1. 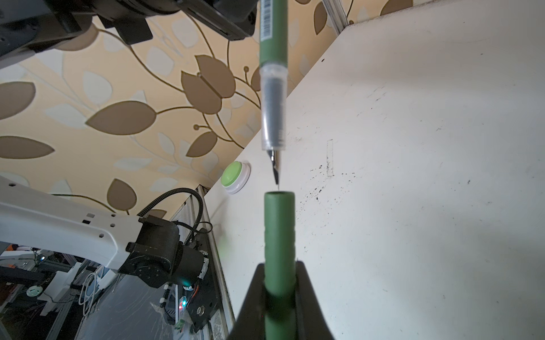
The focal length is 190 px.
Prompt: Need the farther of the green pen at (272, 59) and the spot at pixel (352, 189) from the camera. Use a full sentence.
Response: Between the green pen at (272, 59) and the spot at pixel (352, 189), the one lying at greater depth is the spot at pixel (352, 189).

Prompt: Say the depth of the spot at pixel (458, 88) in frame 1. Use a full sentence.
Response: From the lens, the spot at pixel (458, 88) in frame 1 is about 275 mm away.

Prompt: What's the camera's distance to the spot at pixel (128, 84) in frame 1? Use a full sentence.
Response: From where the picture was taken, the spot at pixel (128, 84) in frame 1 is about 488 mm away.

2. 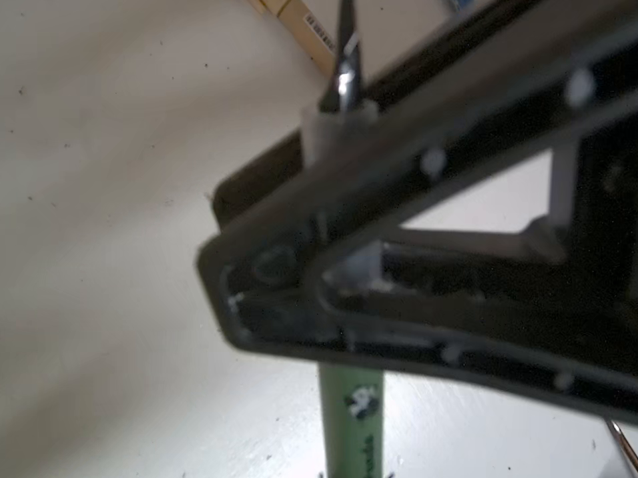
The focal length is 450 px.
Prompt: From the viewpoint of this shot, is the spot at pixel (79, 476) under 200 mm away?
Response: yes

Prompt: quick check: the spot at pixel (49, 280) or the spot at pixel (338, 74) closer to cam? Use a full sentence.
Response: For the spot at pixel (49, 280) versus the spot at pixel (338, 74), closer to the camera is the spot at pixel (338, 74).

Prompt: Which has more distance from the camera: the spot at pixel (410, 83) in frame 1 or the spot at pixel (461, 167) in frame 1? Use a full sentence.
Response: Ranking the spot at pixel (461, 167) in frame 1 and the spot at pixel (410, 83) in frame 1 by depth, the farther comes out as the spot at pixel (410, 83) in frame 1.

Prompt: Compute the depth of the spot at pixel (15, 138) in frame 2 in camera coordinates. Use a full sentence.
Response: From where the picture was taken, the spot at pixel (15, 138) in frame 2 is about 154 mm away.

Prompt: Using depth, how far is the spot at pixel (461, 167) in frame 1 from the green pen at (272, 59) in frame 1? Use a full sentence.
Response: The spot at pixel (461, 167) in frame 1 and the green pen at (272, 59) in frame 1 are 262 mm apart.

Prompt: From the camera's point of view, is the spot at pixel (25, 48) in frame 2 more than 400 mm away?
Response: no

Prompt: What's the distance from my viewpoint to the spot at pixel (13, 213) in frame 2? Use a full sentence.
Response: From where the picture was taken, the spot at pixel (13, 213) in frame 2 is about 151 mm away.

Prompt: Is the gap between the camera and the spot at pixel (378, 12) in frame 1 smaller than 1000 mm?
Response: yes

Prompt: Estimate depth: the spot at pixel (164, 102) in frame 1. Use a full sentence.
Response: The spot at pixel (164, 102) in frame 1 sits 536 mm from the camera.

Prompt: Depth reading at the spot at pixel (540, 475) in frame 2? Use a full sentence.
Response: Looking through the camera, the spot at pixel (540, 475) in frame 2 is about 221 mm away.

